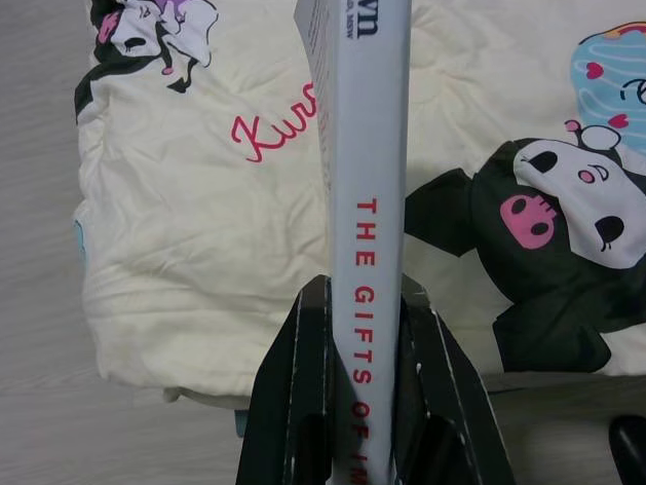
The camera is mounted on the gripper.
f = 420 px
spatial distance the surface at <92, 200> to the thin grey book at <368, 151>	40 centimetres.
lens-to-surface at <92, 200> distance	40 centimetres.
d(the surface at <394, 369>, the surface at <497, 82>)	32 centimetres.
